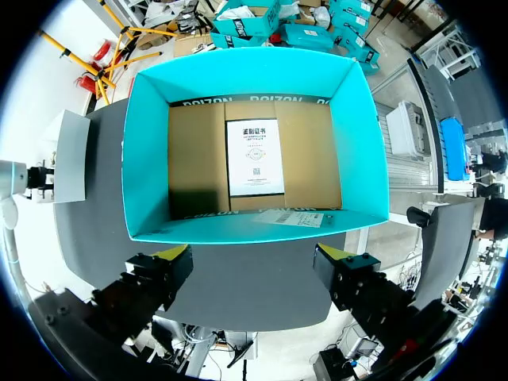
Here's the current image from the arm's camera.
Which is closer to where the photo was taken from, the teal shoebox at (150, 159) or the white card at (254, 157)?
teal shoebox
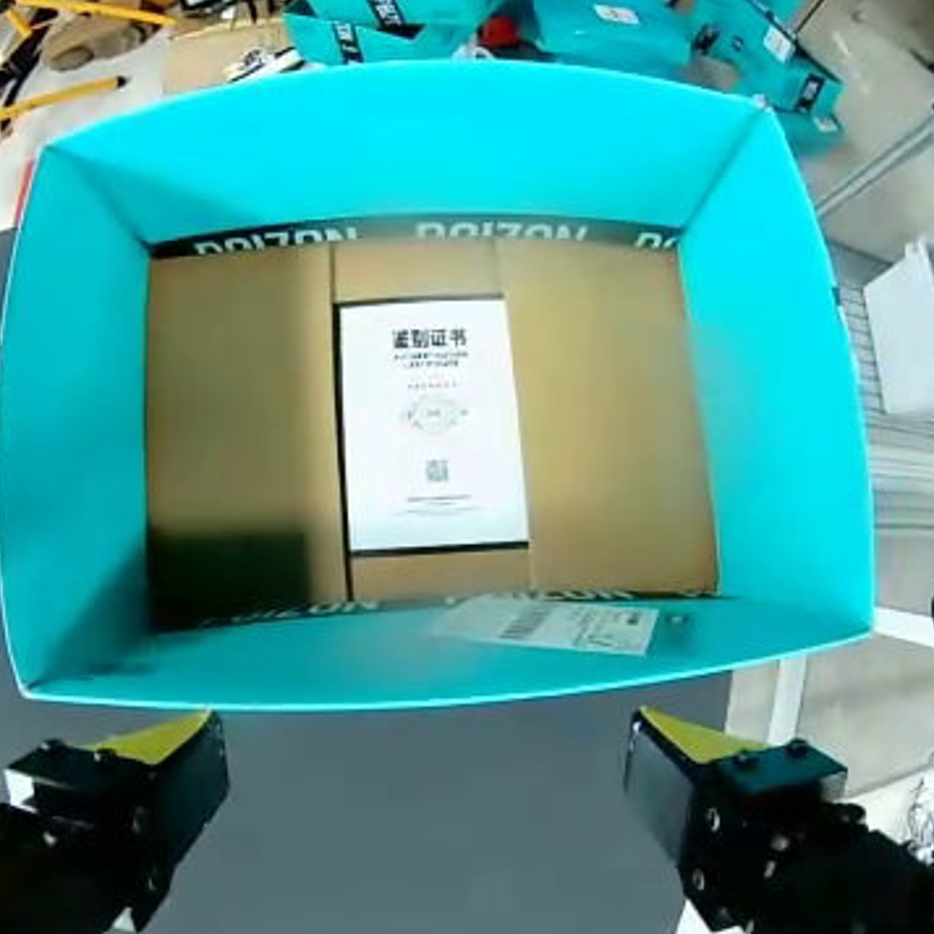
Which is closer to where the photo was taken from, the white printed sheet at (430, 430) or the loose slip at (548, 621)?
loose slip
